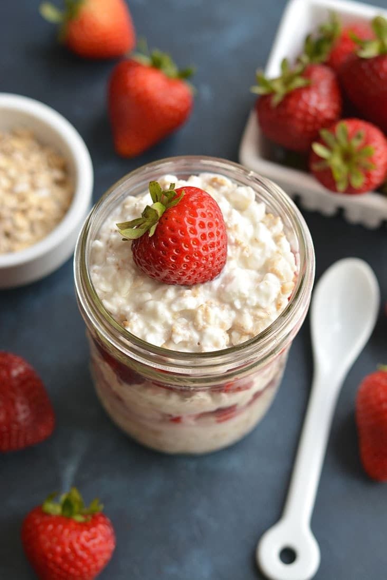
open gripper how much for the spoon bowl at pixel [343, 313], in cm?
roughly 2.8 cm

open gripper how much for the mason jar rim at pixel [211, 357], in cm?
roughly 7.7 cm

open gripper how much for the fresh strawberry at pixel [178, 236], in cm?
roughly 3.2 cm

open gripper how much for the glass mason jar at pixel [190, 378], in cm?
roughly 7.1 cm

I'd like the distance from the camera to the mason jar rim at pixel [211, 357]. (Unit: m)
roughly 0.341 m

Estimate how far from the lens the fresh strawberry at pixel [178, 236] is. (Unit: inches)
roughly 13.5 in

